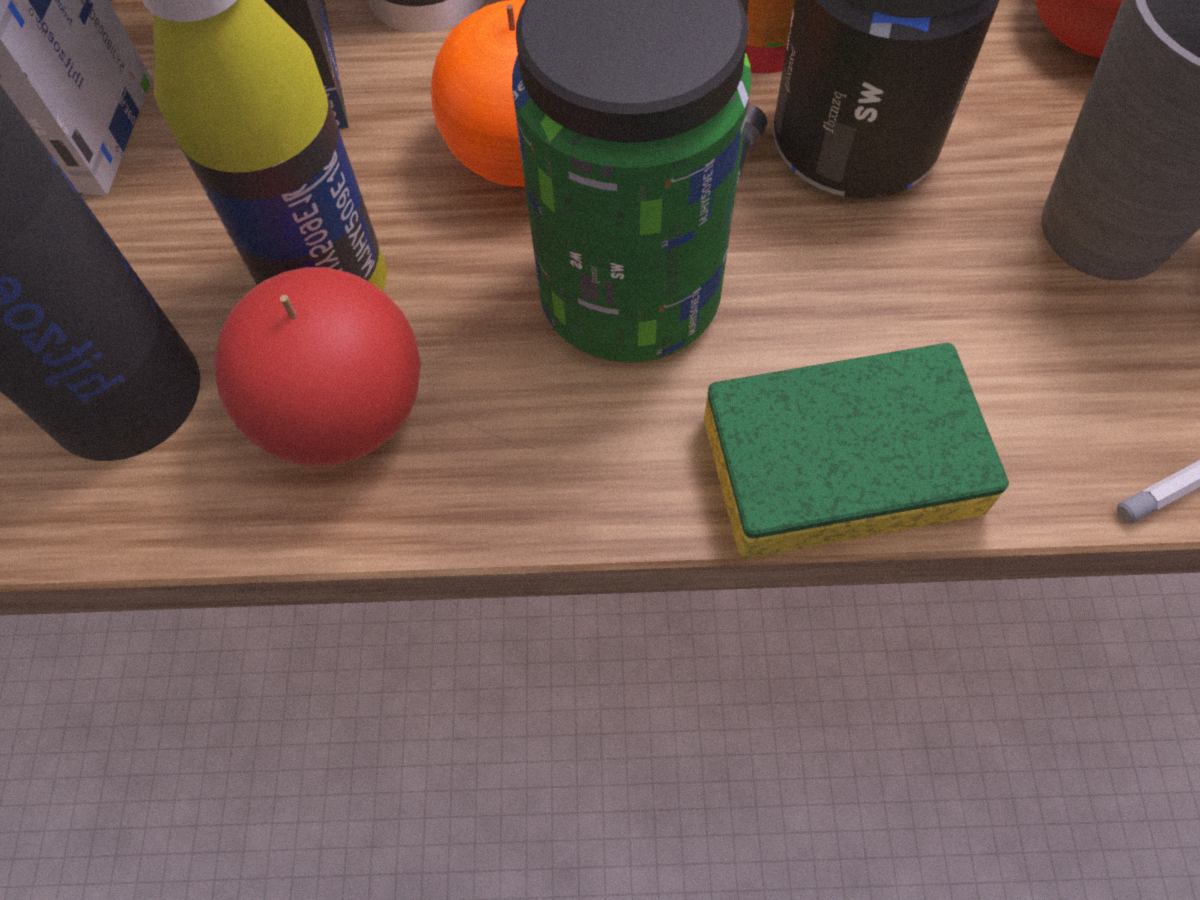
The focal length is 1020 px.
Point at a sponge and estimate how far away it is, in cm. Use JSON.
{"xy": [851, 449], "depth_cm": 35.0}
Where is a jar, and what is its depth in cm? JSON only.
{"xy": [631, 164], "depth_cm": 29.4}
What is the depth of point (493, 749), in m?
0.952
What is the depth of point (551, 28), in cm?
29.2
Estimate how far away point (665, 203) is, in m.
0.310
